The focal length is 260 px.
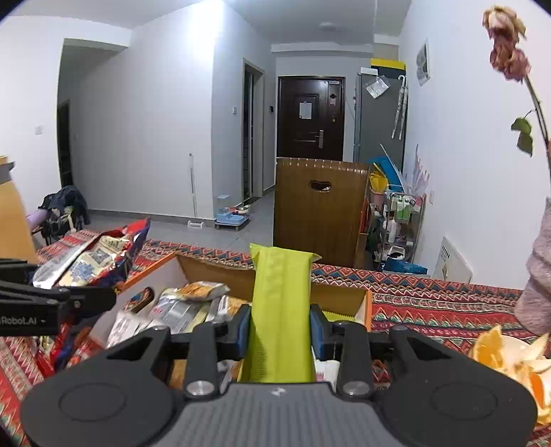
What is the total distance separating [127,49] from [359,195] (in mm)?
3472

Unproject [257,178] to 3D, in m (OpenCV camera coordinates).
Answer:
(-0.285, -0.691, 4.055)

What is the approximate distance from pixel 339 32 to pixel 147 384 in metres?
4.268

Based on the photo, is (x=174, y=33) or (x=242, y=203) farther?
(x=242, y=203)

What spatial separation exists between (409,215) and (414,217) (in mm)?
82

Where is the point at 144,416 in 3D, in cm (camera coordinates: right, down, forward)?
(-2.8, 3.9, 3.9)

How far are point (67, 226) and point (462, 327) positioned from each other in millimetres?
2559

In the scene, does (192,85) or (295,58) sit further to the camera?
(295,58)

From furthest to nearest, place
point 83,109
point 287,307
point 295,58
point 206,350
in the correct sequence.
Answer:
point 295,58 → point 83,109 → point 287,307 → point 206,350

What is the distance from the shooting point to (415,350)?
0.073 metres

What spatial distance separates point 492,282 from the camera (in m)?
0.648

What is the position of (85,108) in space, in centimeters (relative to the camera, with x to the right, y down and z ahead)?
(-282.9, -180.5, 292.9)

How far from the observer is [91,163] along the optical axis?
3.170m

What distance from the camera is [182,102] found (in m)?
2.529

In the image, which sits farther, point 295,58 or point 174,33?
point 295,58

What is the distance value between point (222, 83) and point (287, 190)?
7.132 feet

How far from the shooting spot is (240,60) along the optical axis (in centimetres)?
289.6

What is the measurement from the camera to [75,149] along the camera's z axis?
10.532 feet

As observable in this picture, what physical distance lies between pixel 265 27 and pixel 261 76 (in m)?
0.833

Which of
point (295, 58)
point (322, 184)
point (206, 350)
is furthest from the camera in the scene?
point (295, 58)

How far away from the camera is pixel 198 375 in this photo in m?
0.058

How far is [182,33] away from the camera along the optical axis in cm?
227.3

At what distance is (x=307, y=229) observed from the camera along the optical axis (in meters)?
1.104
